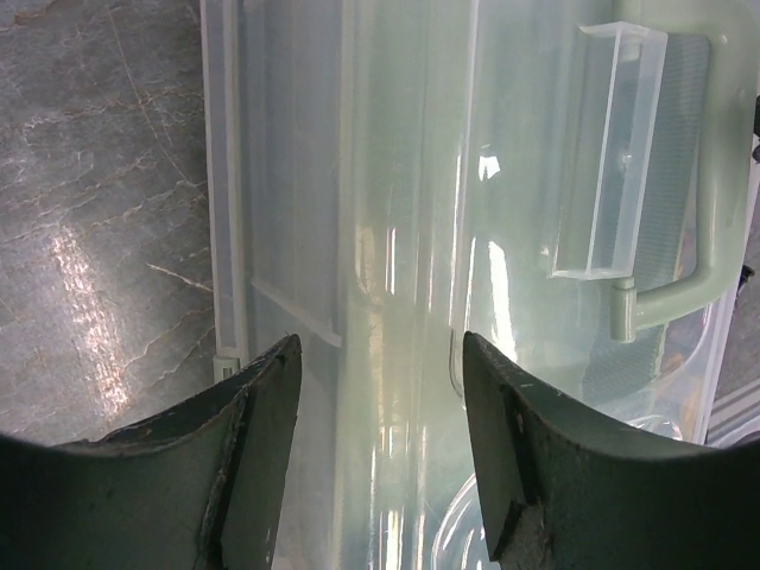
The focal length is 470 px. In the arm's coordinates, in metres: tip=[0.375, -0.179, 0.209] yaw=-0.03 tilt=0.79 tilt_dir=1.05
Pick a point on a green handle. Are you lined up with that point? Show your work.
Green handle: pixel (692, 297)
Where the gripper would land, going straight down: (262, 266)
Offset right in the picture: about 0.124 m
Offset up in the picture: about 0.009 m (measured parallel to the ground, though from here the point appears below the landing spot)
Picture right, in the arm's axes = (cos(yaw), sin(yaw)) = (cos(-0.03), sin(-0.03)) = (1.000, -0.030)
Picture up, in the arm's axes = (-sin(yaw), cos(yaw)) = (0.030, 1.000)
Move = offset right * picture right + offset up * picture up = 0.124 * (1.000, -0.030) + 0.009 * (0.030, 1.000) = (0.124, 0.005) m
Target = tip + move = (0.375, -0.179) + (0.124, 0.005) = (0.499, -0.174) m
Distance to move = sqrt(0.124^2 + 0.005^2) = 0.124 m
Lined up (within 0.02 m)? 0.124 >= 0.02, so no
